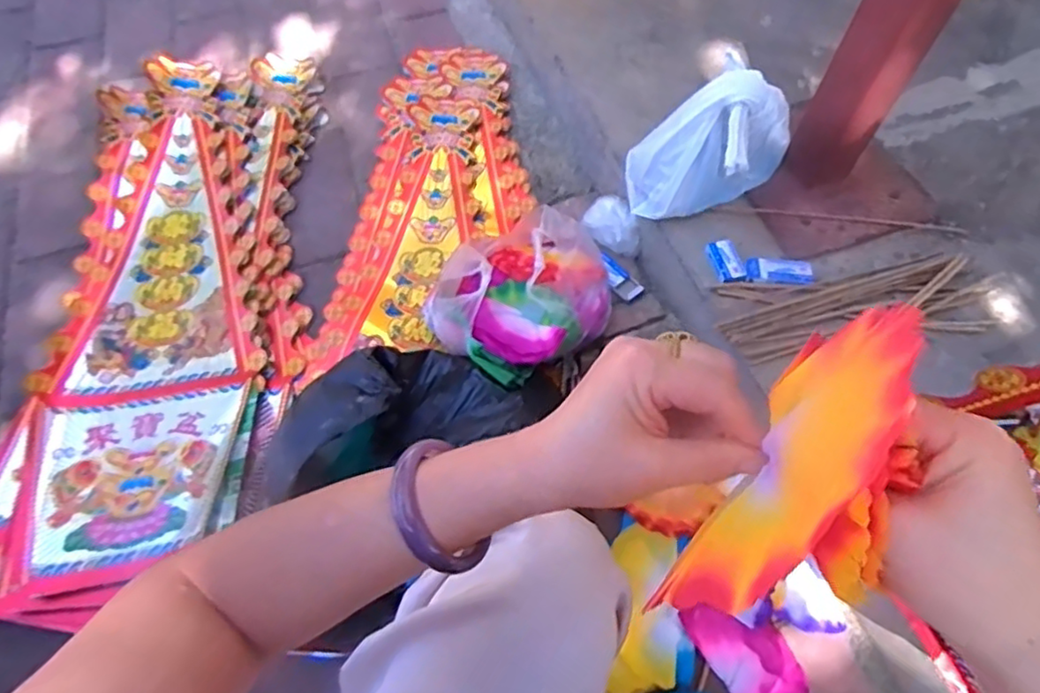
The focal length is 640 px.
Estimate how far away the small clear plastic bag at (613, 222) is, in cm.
107.4
